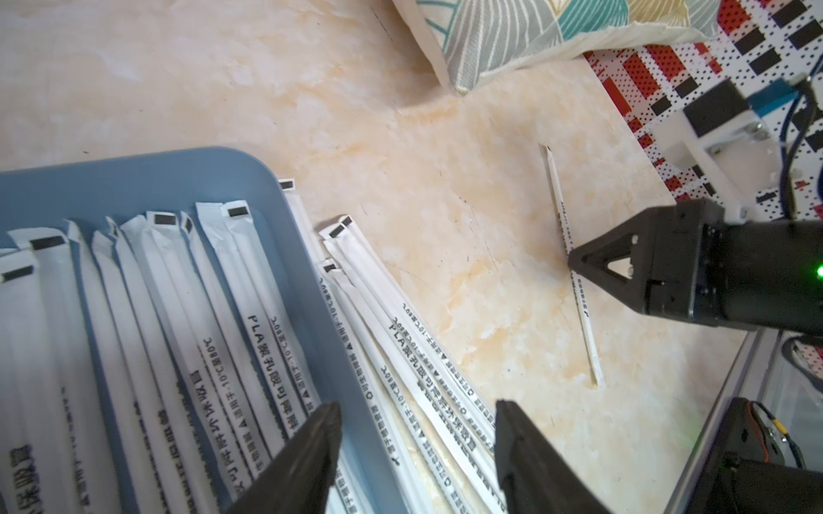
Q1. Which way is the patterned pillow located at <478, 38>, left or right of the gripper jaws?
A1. right

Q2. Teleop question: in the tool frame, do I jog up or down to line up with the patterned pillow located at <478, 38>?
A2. up

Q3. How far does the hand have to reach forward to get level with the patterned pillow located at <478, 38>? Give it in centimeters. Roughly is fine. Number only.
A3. 14

